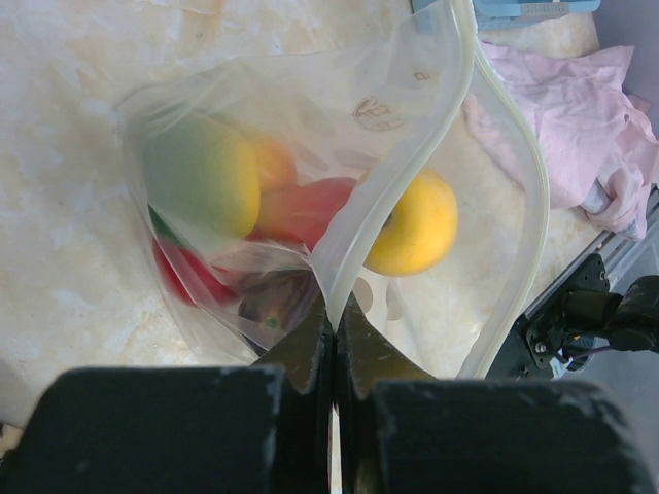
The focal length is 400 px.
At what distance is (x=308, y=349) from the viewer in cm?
9.0

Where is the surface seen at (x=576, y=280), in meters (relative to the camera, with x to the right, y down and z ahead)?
(0.348, 0.047, 0.575)

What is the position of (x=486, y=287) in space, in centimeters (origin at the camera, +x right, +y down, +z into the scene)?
(18.7, 4.9, 49.5)

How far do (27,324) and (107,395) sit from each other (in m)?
0.310

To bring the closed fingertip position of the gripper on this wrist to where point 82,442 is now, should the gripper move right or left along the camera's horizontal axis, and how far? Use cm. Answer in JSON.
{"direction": "left", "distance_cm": 2.0}

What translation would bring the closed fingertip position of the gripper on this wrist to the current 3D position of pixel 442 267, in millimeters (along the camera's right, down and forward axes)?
(121, 3, 308)

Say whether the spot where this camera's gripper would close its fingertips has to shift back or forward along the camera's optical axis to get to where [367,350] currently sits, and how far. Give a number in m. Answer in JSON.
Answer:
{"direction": "back", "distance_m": 0.060}

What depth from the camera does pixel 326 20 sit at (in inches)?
14.54

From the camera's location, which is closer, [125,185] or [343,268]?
[343,268]

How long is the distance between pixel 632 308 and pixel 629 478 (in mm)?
547

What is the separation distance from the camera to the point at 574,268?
0.579 meters

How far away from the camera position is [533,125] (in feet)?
1.496

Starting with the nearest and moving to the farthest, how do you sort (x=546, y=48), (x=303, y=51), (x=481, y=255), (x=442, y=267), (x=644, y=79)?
1. (x=303, y=51)
2. (x=442, y=267)
3. (x=481, y=255)
4. (x=546, y=48)
5. (x=644, y=79)

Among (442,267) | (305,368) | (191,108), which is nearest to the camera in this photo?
(305,368)

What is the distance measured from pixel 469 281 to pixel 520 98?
8.63 inches

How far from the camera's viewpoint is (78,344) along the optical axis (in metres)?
0.288

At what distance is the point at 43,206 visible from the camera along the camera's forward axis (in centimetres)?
27.3

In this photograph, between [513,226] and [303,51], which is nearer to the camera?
[303,51]

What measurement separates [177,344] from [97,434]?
1.039ft

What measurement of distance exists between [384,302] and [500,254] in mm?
184

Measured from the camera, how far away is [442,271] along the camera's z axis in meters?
0.457

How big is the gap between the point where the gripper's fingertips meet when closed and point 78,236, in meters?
0.230

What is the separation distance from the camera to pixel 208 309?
0.310 metres

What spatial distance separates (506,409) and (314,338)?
69mm

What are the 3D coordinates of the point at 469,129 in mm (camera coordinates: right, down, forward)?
(155, -137, 464)

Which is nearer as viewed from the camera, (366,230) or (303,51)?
(366,230)

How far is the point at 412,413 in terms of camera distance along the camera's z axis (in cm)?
3.2
